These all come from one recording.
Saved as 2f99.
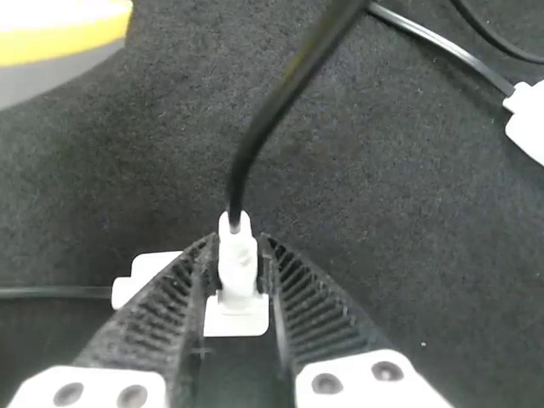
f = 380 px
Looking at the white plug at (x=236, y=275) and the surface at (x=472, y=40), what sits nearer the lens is the white plug at (x=236, y=275).
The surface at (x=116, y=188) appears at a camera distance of 15.7 centimetres.
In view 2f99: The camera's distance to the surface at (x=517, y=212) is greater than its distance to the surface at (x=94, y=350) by 7.9 centimetres.
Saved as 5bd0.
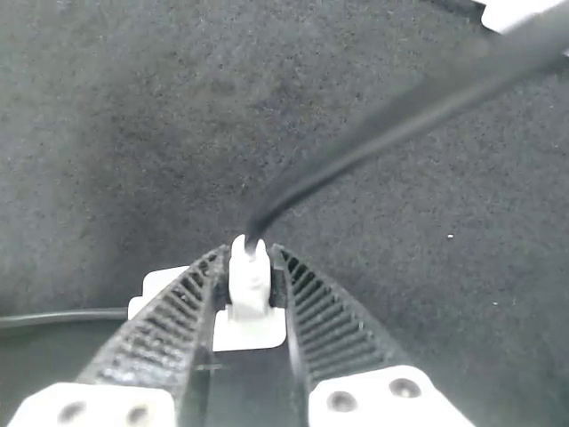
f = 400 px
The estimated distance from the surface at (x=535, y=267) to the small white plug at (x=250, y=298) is 10.5 centimetres.
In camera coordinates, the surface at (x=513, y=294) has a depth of 14.5 centimetres.
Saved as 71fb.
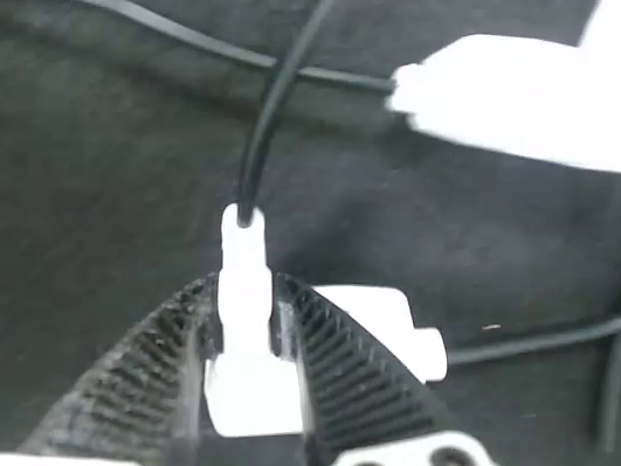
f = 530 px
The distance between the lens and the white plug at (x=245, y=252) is 12.3 centimetres.
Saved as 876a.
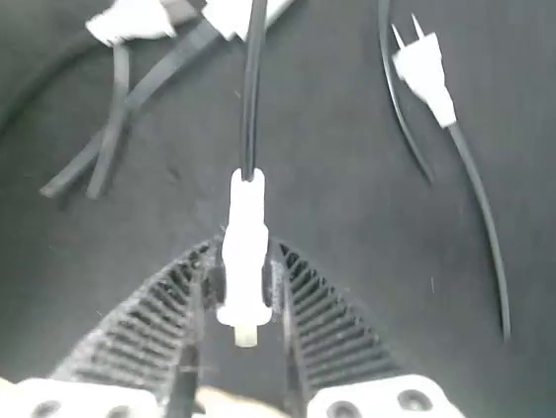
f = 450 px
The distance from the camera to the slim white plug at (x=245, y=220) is 12.2 centimetres.
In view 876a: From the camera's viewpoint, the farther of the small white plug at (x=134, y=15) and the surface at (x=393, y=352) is the small white plug at (x=134, y=15).
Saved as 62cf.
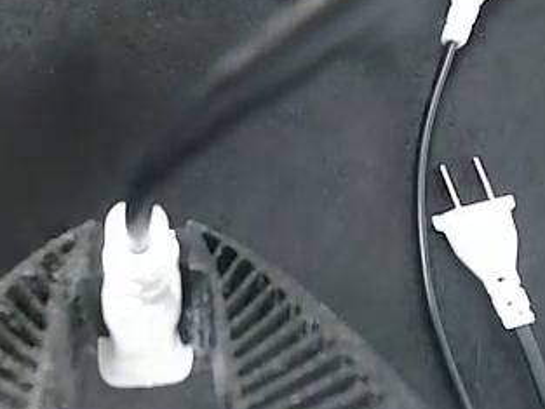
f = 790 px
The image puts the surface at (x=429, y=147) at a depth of 25.7 centimetres.
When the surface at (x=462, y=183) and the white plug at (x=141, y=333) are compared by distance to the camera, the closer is the white plug at (x=141, y=333).
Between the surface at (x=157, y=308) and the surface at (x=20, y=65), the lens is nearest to the surface at (x=157, y=308).
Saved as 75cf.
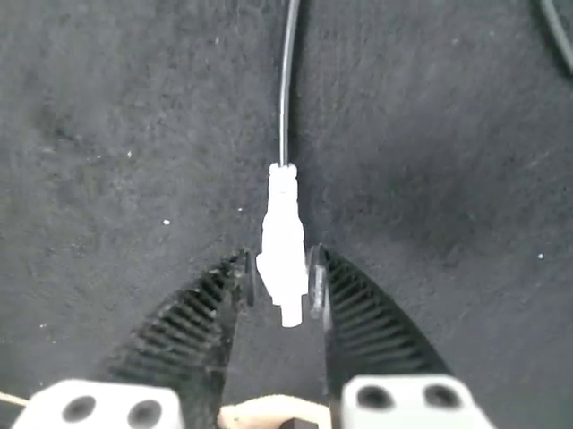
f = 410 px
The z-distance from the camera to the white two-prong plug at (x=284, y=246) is 12.2 centimetres.
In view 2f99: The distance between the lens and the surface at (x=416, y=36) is 17.0 centimetres.
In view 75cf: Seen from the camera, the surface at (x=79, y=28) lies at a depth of 10.9 centimetres.
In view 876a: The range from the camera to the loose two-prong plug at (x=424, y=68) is 25.2 centimetres.
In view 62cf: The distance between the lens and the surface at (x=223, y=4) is 24.8 centimetres.
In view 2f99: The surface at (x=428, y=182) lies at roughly 16.2 centimetres from the camera.
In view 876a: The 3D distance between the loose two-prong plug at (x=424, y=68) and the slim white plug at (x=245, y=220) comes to 17.8 centimetres.
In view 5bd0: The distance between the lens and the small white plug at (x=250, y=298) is 12.1 centimetres.
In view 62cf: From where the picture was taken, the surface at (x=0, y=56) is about 22.4 centimetres away.
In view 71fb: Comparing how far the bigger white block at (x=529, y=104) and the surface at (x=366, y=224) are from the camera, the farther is the surface at (x=366, y=224).
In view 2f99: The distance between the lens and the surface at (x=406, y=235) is 15.8 centimetres.
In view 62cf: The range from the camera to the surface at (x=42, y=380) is 9.5 centimetres.
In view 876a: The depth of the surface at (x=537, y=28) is 26.3 centimetres.
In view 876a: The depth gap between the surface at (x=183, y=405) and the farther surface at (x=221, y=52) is 16.5 centimetres.
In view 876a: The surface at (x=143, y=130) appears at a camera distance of 25.3 centimetres.
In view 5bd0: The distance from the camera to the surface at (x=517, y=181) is 15.6 centimetres.
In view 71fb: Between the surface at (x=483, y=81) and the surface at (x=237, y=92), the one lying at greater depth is the surface at (x=237, y=92).
